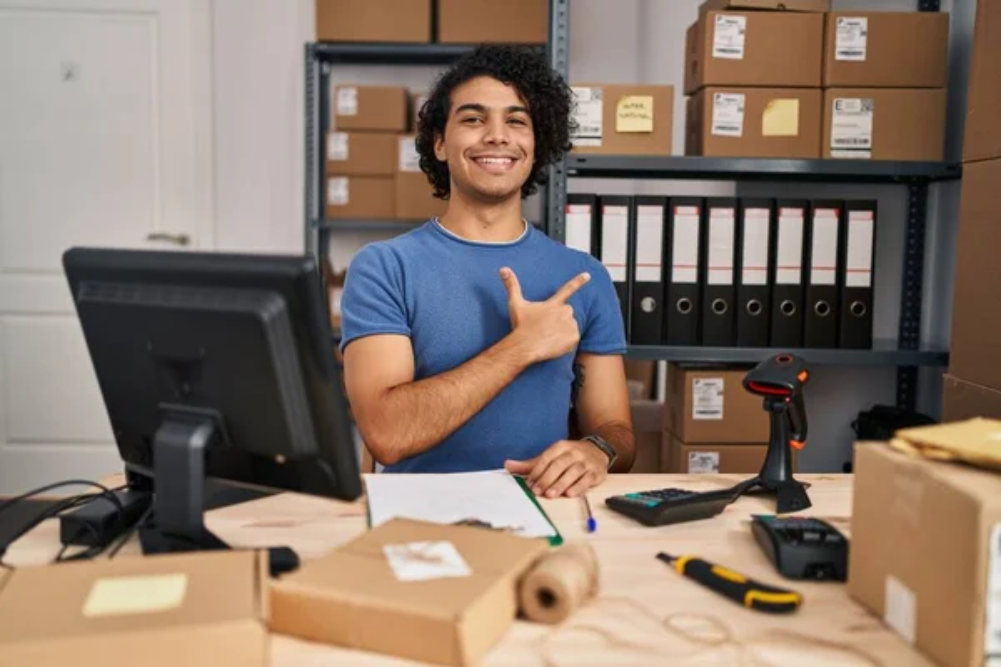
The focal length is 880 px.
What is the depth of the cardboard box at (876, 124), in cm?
211.1
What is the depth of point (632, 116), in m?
2.148
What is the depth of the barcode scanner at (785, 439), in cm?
118.0
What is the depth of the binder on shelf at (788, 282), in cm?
213.7
